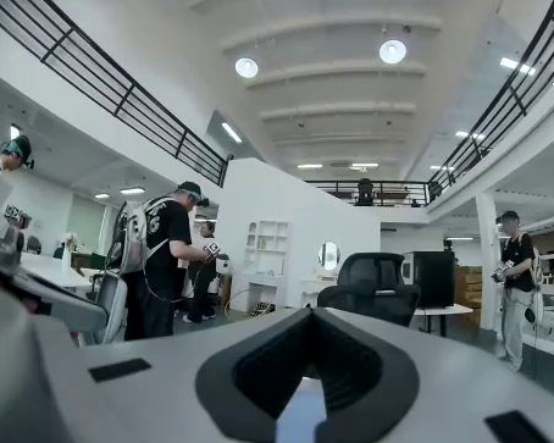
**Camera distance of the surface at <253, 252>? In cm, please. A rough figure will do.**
Its depth is about 401 centimetres.

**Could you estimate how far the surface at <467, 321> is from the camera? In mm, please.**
Depth: 1989 millimetres.

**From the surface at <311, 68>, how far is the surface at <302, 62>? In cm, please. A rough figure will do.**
approx 31 centimetres

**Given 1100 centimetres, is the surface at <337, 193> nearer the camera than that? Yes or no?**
yes

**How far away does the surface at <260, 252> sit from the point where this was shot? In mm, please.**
Its depth is about 3959 millimetres.

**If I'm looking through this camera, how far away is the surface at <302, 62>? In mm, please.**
Somewhere near 3888 millimetres.

